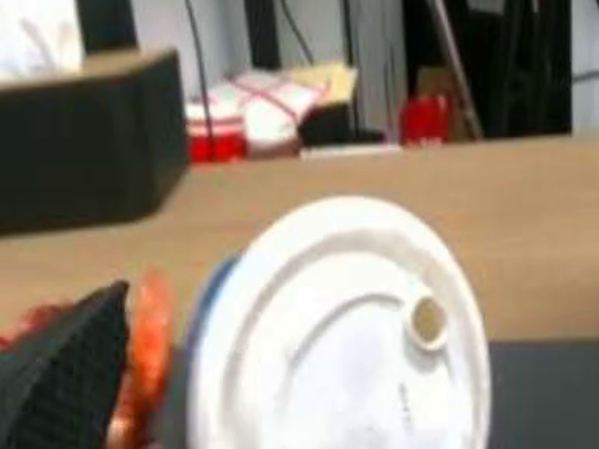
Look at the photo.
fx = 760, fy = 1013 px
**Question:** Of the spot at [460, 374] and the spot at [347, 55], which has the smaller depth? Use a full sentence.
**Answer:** Of the two, the spot at [460, 374] and the spot at [347, 55], the one nearest the camera is the spot at [460, 374].

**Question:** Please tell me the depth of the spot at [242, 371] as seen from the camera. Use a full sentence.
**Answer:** From the lens, the spot at [242, 371] is about 0.207 meters away.

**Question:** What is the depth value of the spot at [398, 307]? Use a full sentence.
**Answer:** The distance between the lens and the spot at [398, 307] is 0.213 meters.

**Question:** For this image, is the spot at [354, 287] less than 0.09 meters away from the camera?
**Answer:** No.

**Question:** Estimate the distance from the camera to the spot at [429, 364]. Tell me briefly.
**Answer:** The spot at [429, 364] is at a depth of 0.216 meters.

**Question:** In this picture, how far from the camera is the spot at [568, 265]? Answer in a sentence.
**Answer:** The distance from the camera to the spot at [568, 265] comes out to 0.383 meters.

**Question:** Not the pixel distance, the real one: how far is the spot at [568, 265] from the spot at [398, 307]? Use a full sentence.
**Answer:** The Euclidean distance from the spot at [568, 265] to the spot at [398, 307] measures 0.204 meters.

